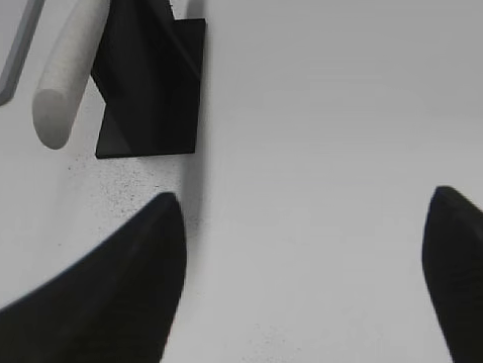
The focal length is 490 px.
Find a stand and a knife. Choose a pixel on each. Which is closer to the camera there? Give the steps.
Stand: at (149, 75), depth ≈ 38.0 cm
Knife: at (74, 59), depth ≈ 26.2 cm
Compare the depths: 26.2 < 38.0
Closer: knife
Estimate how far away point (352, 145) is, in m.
0.398
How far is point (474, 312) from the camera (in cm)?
9.3
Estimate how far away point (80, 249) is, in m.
0.351
